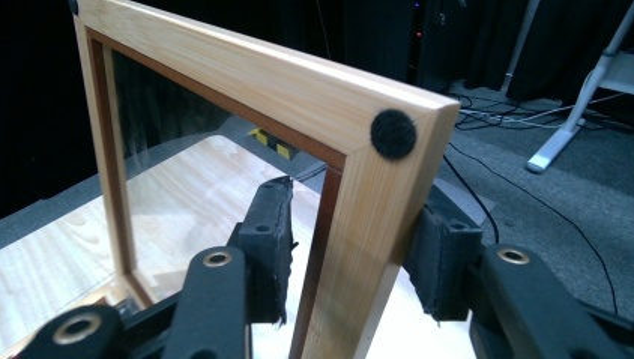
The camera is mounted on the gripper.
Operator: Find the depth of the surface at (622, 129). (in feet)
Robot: 5.0
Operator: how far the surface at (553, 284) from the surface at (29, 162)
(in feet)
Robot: 5.1
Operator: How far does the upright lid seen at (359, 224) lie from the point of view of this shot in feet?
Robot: 0.3
